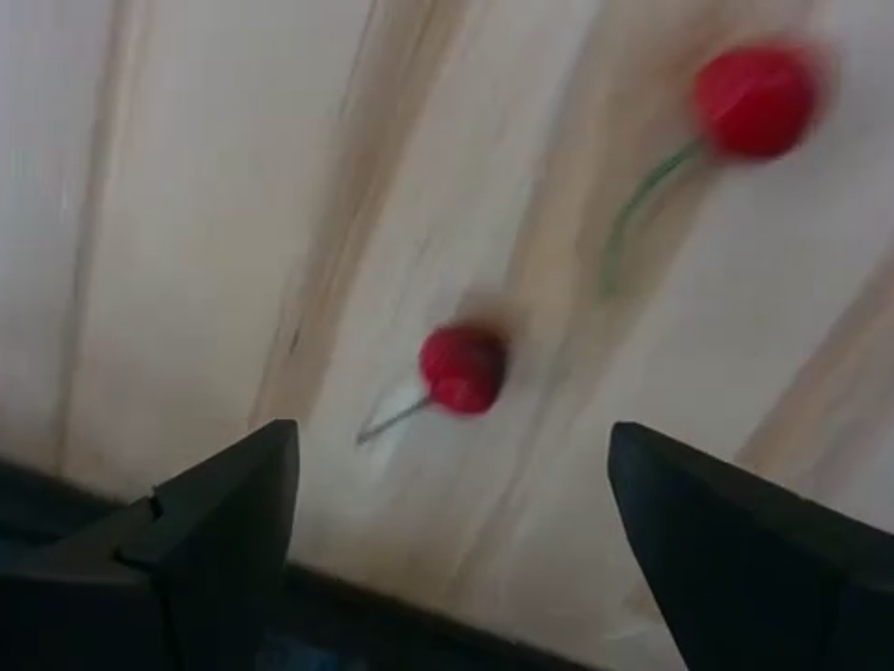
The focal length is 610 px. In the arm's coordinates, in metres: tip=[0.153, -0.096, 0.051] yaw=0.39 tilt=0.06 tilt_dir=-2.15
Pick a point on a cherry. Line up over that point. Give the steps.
Cherry: at (460, 366)
Spot straight below the gripper: (452, 355)
Offset right in the image ~ 0.002 m
Offset up in the image ~ -0.002 m
Image right, in the arm's axes = (cos(yaw), sin(yaw)) = (cos(0.39), sin(0.39)) = (0.925, 0.380)
Image up, in the arm's axes = (-sin(yaw), cos(yaw)) = (-0.380, 0.925)
Move = offset right * image right + offset up * image up = 0.002 * (0.925, 0.380) + (-0.002) * (-0.380, 0.925) = (0.003, -0.001) m
Target = tip + move = (0.153, -0.096) + (0.003, -0.001) = (0.156, -0.097) m
Distance to move = sqrt(0.003**2 + (-0.001)**2) = 0.003 m
Lined up already (within 0.02 m)? 0.003 < 0.02, so yes
